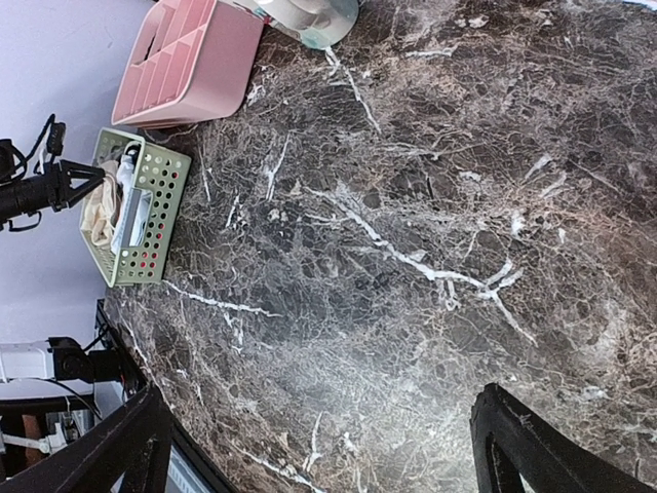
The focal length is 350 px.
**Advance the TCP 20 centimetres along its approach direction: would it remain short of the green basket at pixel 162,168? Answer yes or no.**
Yes.

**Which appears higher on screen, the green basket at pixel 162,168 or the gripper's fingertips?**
The green basket at pixel 162,168.

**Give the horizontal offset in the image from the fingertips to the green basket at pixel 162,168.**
21.1 centimetres to the left.

